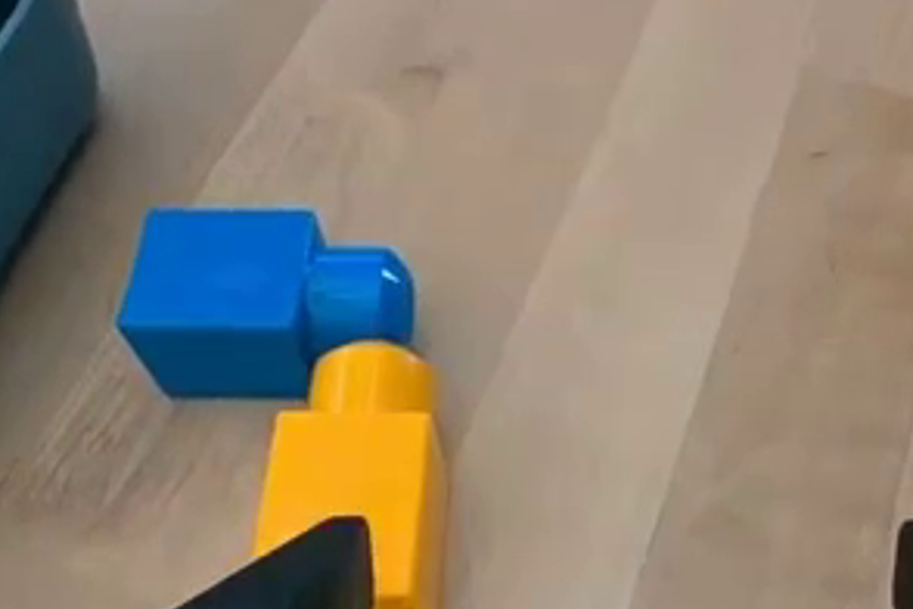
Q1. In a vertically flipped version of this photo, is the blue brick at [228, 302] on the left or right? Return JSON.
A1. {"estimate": "left"}

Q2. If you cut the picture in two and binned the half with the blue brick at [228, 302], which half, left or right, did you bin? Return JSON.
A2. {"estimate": "left"}

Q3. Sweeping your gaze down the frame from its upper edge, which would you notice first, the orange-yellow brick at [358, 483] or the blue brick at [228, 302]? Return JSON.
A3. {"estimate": "the blue brick"}

